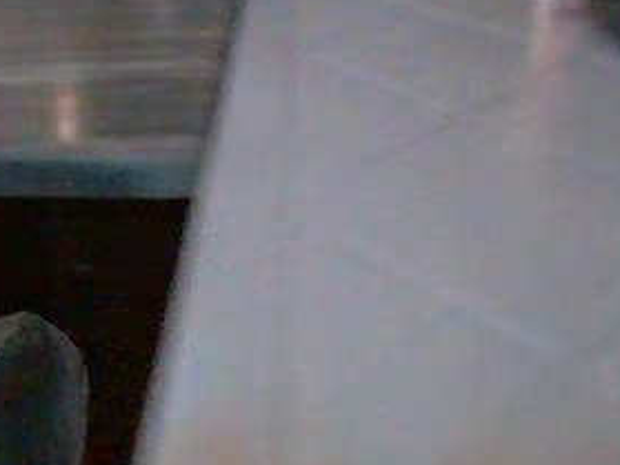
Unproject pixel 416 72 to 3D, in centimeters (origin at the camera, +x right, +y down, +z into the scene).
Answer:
(4.3, -6.4, 37.1)

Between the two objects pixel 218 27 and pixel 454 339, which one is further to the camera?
pixel 218 27

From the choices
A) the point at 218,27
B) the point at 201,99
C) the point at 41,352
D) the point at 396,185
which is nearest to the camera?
the point at 41,352

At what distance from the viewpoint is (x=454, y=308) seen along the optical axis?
216mm

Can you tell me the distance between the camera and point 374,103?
339 mm

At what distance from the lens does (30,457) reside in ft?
0.268

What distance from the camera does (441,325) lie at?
0.210 metres

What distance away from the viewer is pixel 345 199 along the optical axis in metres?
0.268

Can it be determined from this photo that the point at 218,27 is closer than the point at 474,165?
No

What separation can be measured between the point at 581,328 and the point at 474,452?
52 mm

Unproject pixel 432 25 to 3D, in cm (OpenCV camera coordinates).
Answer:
(5.7, -9.6, 43.4)

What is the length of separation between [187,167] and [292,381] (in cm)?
12.6

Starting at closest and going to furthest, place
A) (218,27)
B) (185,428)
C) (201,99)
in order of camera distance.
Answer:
(185,428) < (201,99) < (218,27)

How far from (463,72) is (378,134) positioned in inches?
3.09

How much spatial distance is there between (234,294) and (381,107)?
0.133m

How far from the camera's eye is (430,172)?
285 millimetres

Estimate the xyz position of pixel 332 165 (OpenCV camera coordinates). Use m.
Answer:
(0.007, -0.021, 0.289)

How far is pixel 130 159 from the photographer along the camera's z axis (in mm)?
303

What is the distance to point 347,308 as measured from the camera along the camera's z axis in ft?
0.712

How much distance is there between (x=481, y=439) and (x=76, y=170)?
18.5 cm

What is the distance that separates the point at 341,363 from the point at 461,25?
274mm

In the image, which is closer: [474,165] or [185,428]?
[185,428]

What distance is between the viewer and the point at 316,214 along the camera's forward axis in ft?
0.853
